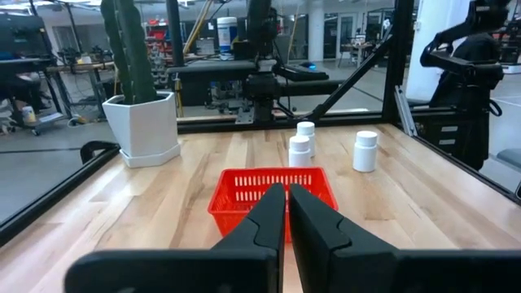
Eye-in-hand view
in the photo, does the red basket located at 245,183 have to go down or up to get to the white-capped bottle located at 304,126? up
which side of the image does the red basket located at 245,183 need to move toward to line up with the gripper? right
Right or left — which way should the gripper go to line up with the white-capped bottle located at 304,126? right
